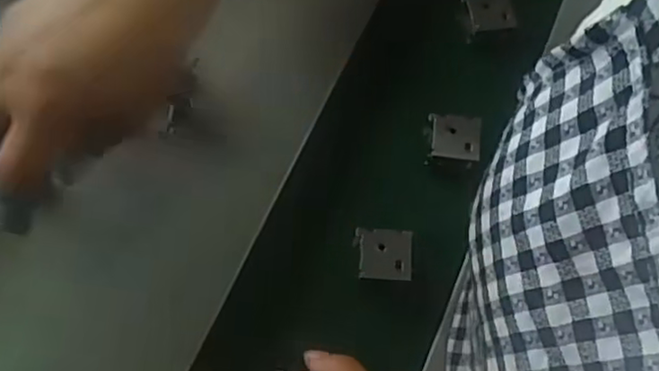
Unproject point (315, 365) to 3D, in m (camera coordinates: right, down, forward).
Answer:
(-0.007, 0.089, 0.319)

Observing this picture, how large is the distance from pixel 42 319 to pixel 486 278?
247 mm

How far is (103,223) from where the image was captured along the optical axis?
37.8 cm

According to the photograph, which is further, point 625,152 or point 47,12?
point 47,12

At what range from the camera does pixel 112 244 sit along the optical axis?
37.9 centimetres

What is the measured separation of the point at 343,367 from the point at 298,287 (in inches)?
6.04

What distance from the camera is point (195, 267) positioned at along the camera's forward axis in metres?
0.387

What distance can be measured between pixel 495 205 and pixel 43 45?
196 millimetres

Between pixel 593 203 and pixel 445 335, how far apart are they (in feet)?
0.574

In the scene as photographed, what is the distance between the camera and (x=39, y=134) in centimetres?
26.4

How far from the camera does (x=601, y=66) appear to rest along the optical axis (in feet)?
0.727

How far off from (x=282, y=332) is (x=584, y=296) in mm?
266

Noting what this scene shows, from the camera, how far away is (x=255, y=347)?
44.7cm

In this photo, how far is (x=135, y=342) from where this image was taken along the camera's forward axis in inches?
14.53

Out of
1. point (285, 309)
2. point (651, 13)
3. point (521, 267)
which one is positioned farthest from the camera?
point (285, 309)

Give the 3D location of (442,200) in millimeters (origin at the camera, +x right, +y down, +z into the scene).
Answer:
(81, 11, 466)

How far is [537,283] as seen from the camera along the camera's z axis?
0.780 feet

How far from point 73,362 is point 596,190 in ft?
0.947

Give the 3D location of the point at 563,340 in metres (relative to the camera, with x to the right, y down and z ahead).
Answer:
(0.082, 0.054, 0.230)

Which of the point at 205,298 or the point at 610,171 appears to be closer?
the point at 610,171

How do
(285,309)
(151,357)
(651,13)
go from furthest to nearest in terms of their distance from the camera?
1. (285,309)
2. (151,357)
3. (651,13)

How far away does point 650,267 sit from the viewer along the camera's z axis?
0.653ft

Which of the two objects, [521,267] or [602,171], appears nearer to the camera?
[602,171]
